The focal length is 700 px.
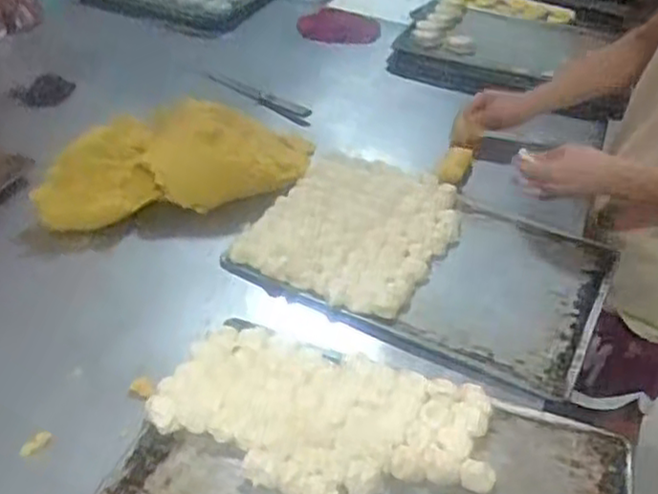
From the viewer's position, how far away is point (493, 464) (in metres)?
0.679

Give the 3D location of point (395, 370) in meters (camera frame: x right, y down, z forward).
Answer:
(0.071, 0.132, 0.752)

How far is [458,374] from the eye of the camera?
785 millimetres

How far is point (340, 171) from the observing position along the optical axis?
1061 mm

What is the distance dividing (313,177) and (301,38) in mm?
638

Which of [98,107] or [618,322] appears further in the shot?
[98,107]

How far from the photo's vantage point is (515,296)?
0.886 metres

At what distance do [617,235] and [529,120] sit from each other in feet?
0.943

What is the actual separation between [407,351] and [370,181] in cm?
32.4

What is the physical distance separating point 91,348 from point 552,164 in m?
0.653

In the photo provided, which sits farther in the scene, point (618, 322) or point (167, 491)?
point (618, 322)

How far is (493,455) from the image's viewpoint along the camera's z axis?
691 millimetres

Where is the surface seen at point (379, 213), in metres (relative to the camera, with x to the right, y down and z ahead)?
(0.070, -0.046, 0.981)

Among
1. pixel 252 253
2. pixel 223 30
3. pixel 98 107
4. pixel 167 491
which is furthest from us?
pixel 223 30

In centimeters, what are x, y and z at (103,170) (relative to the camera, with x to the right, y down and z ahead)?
(-30.1, -10.2, 94.2)

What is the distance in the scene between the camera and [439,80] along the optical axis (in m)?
1.385

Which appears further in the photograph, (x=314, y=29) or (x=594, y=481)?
(x=314, y=29)

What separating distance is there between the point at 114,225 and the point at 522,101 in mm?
695

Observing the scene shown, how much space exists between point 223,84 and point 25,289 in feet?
1.966

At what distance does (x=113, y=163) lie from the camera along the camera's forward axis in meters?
0.951

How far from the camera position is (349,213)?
984 millimetres

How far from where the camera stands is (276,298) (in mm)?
859

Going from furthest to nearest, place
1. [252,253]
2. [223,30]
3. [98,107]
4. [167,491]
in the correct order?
1. [223,30]
2. [98,107]
3. [252,253]
4. [167,491]
